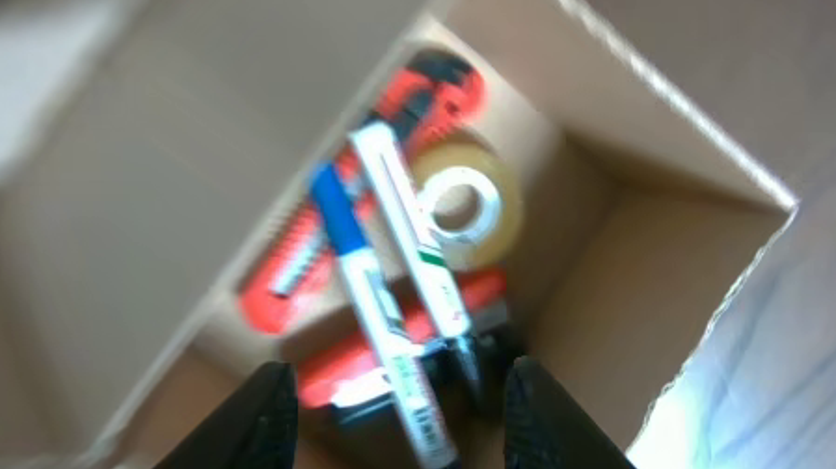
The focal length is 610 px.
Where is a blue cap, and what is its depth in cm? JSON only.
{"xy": [347, 241], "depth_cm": 24.7}
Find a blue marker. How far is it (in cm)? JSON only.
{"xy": [377, 309], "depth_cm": 24.4}
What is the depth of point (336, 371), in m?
0.256
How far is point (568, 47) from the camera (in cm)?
20.1
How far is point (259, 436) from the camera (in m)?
0.073
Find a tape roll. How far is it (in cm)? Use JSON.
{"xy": [455, 166], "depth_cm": 26.2}
